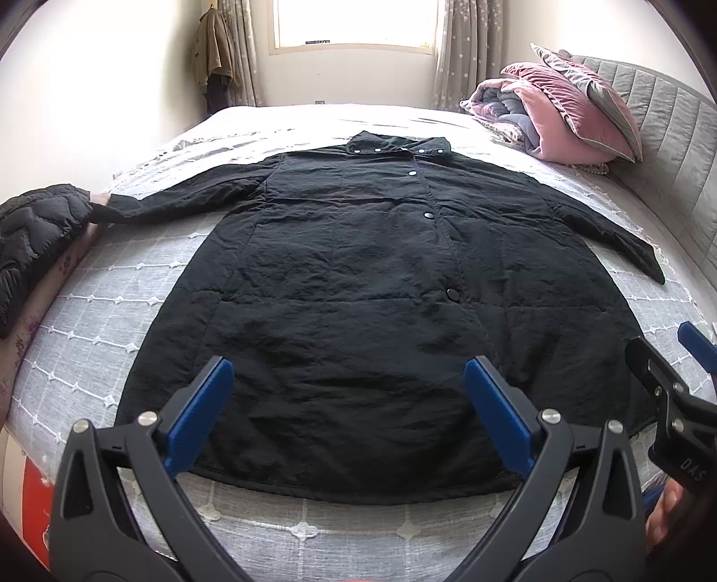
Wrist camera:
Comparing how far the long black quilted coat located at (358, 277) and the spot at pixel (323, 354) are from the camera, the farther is the long black quilted coat located at (358, 277).
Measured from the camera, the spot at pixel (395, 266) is 30 centimetres away.
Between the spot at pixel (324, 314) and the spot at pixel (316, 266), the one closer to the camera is the spot at pixel (324, 314).
